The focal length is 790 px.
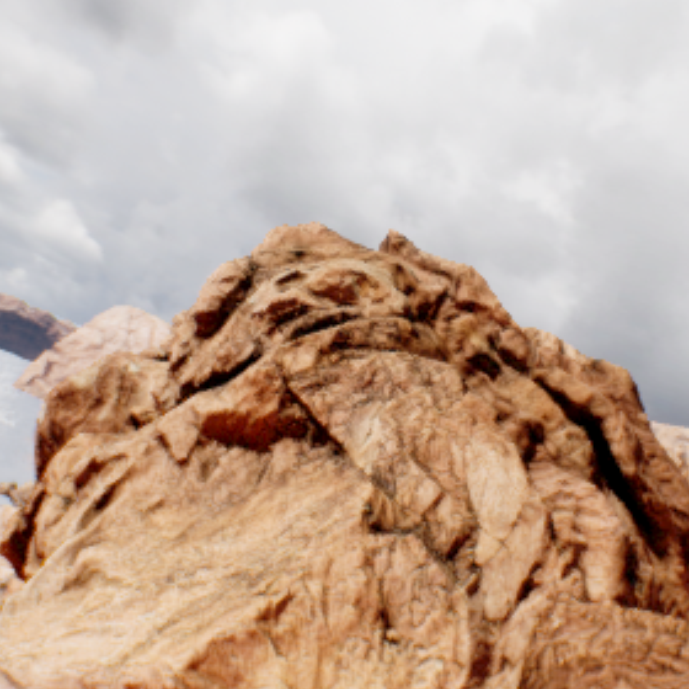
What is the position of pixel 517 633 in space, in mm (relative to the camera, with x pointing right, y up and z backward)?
(7039, -11423, -33205)

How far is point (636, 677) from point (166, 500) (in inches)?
750

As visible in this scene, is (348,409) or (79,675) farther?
(348,409)

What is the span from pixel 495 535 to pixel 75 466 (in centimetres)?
1839

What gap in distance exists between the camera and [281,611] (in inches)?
1170

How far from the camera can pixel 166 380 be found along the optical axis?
4101 cm

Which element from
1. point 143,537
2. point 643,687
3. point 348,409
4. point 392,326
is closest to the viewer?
point 643,687

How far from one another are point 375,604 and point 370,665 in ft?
6.68

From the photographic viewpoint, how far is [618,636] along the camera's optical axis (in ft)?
103

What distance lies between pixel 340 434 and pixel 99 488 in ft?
33.8

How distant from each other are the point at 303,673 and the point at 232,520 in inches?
269

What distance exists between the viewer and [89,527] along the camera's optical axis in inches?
1321

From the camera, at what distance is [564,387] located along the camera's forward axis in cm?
4276

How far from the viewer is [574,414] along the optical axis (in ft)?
141

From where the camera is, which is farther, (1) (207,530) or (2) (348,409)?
(2) (348,409)

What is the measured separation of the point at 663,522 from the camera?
4296 cm

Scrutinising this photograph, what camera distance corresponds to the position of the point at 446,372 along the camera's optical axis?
37789 mm

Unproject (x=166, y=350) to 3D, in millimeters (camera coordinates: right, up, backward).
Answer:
(-12573, -341, -57577)

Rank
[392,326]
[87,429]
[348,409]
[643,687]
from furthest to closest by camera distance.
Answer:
[87,429]
[392,326]
[348,409]
[643,687]

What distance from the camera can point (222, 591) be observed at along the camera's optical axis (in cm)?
3051

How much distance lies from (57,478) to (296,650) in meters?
15.9

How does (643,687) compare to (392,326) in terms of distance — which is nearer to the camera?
(643,687)

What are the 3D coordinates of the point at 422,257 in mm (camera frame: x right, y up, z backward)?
(4532, 4979, -44803)
